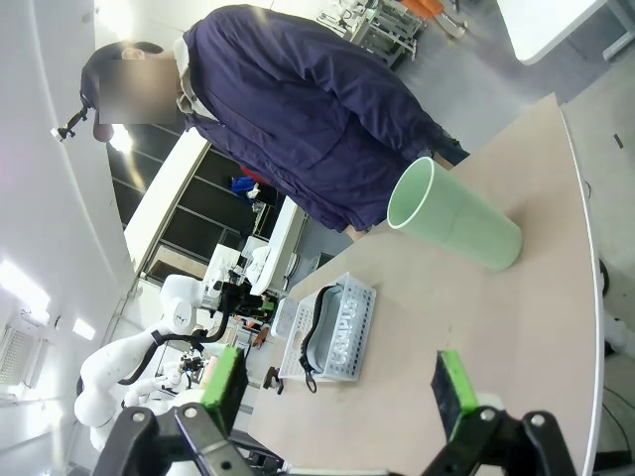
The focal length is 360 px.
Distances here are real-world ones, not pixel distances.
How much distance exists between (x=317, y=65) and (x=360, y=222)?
0.43 metres

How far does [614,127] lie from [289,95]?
1338 mm

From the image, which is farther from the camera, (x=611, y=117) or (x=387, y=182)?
(x=611, y=117)

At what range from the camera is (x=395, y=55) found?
13.828ft

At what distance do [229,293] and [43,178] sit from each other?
235.2 centimetres

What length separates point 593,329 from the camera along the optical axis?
0.859ft

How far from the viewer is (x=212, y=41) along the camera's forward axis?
2.072ft

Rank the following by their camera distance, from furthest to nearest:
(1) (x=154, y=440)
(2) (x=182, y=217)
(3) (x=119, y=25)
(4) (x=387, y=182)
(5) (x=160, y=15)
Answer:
1. (2) (x=182, y=217)
2. (5) (x=160, y=15)
3. (3) (x=119, y=25)
4. (4) (x=387, y=182)
5. (1) (x=154, y=440)

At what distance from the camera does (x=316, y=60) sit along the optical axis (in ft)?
2.00

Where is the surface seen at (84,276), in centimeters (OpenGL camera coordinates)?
(-271.6, -34.8, -353.8)

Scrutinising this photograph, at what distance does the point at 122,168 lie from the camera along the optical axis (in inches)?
192.72

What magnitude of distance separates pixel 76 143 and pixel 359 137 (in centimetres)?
297.9

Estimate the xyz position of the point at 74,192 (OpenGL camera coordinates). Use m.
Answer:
(-2.314, 0.508, -2.827)

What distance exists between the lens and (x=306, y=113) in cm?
70.7

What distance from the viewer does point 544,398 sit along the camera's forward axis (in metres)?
0.28

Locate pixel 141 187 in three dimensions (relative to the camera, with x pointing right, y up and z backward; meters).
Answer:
(-2.739, 0.904, -5.028)

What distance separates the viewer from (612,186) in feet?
3.33

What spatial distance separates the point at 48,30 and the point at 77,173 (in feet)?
4.89

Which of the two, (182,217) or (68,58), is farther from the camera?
(182,217)

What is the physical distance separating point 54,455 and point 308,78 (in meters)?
5.00

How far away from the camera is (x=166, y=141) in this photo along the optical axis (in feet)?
16.73

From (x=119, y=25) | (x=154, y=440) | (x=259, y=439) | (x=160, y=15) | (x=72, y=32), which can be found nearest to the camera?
(x=154, y=440)

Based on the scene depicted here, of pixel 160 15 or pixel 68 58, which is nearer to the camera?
pixel 68 58
